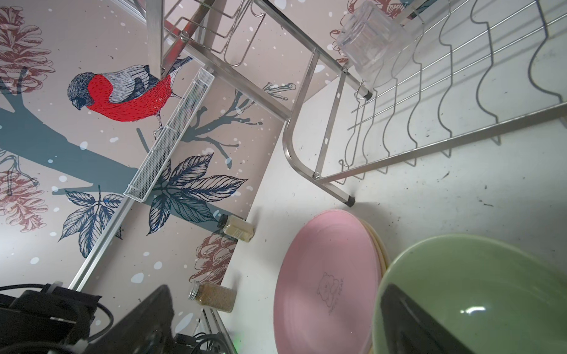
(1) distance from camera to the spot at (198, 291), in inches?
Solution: 20.7 inches, roughly.
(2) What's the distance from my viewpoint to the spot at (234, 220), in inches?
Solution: Looks like 24.8 inches.
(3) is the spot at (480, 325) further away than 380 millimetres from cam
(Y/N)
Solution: N.
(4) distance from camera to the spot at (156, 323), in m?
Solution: 0.081 metres, roughly.
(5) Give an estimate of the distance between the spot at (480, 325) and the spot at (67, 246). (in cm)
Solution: The distance is about 87.0 centimetres.
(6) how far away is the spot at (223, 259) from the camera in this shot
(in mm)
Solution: Its depth is about 778 millimetres.
